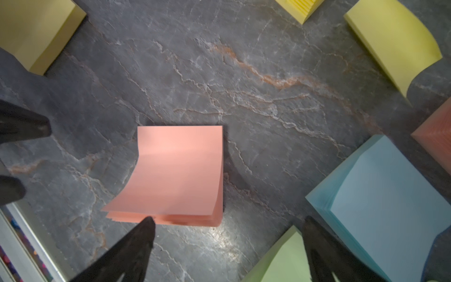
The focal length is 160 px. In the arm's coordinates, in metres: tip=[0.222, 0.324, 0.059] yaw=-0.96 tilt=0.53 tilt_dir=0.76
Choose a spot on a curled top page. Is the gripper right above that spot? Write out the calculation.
Curled top page: pixel (400, 42)
Going straight down, the gripper lands at: (232, 200)
Offset right in the image ≈ 0.137 m
Offset up in the image ≈ 0.125 m
Image right, in the arm's axes = (cos(yaw), sin(yaw)) = (cos(-0.96), sin(-0.96)) = (0.574, -0.819)
Image up, in the arm's axes = (-sin(yaw), cos(yaw)) = (0.819, 0.574)
Move = offset right × image right + offset up × image up = 0.137 × (0.574, -0.819) + 0.125 × (0.819, 0.574) = (0.181, -0.040) m
Goal = tip + move = (0.222, 0.324) + (0.181, -0.040) = (0.403, 0.284) m
Distance to move = √(0.181² + (-0.040)²) = 0.185 m
Lined up (within 0.02 m)? 0.185 ≥ 0.02, so no
